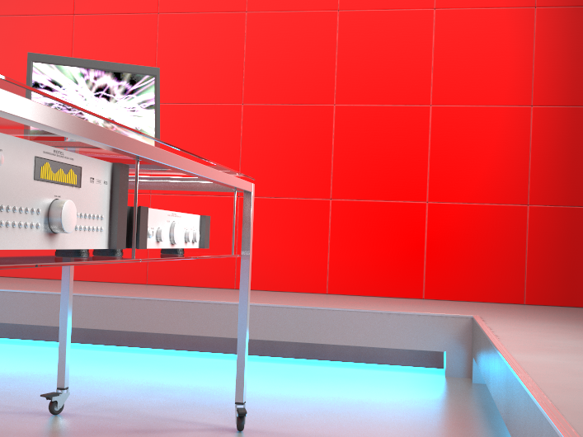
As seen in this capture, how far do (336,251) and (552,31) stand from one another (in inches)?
61.1

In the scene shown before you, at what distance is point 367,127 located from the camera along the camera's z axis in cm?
384

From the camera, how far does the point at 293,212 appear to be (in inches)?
153

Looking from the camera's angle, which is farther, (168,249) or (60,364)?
(60,364)

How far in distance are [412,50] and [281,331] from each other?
1.68 meters

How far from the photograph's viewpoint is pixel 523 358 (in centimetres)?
184

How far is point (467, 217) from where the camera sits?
3.73m

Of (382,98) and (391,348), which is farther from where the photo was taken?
(382,98)

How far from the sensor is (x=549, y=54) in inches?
145

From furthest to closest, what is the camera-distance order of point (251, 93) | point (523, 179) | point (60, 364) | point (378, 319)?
point (251, 93) > point (523, 179) > point (378, 319) > point (60, 364)

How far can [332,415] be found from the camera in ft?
7.23

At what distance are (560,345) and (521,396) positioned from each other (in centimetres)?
67

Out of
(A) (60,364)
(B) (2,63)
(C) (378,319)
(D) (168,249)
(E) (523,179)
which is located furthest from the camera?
(B) (2,63)

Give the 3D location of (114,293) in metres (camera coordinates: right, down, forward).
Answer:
(-0.80, 0.34, 3.31)

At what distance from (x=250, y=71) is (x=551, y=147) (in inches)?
63.4

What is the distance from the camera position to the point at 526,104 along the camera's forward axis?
3701 mm

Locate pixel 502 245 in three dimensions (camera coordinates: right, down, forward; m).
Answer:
(1.07, 0.14, 3.69)

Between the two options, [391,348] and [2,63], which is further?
[2,63]

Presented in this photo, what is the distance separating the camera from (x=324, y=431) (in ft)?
6.58

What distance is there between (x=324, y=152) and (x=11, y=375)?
196cm

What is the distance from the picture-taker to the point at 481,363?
2.44 m

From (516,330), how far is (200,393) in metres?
1.09

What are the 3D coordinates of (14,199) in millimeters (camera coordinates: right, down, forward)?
(-347, -23, 914)
